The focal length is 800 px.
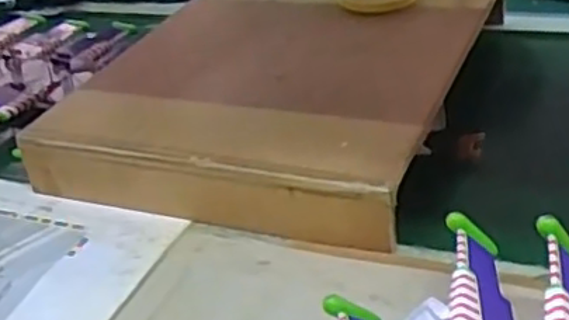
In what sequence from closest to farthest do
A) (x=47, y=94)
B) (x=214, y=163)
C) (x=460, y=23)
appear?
(x=214, y=163) < (x=460, y=23) < (x=47, y=94)

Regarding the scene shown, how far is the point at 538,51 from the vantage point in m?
0.90

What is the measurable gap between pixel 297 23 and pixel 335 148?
0.932 feet

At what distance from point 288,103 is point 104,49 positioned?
0.35 meters

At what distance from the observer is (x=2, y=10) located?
1.22 meters

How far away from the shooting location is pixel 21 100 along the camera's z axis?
89.7cm

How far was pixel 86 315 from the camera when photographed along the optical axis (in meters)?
0.60

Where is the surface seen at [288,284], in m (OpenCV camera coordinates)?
(0.003, 0.093, 0.597)

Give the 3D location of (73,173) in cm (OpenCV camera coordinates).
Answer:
(-19.3, 1.2, 72.9)

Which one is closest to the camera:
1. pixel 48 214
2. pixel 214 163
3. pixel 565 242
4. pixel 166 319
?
pixel 565 242

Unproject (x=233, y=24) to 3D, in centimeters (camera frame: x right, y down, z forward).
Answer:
(-5.8, -15.6, 91.5)

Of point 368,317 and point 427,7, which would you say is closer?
point 368,317

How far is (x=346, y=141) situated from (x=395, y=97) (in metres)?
0.10

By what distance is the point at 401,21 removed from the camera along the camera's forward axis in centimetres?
84.5

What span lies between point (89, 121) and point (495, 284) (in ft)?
1.29

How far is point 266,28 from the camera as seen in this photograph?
0.89m

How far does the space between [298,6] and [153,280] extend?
1.351ft

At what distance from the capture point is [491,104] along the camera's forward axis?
913 mm

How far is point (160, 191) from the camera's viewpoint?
27.04 inches

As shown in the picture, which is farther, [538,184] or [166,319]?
[538,184]

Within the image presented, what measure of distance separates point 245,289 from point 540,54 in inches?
19.36

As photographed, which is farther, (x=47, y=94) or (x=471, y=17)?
(x=47, y=94)

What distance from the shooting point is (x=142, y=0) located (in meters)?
1.19
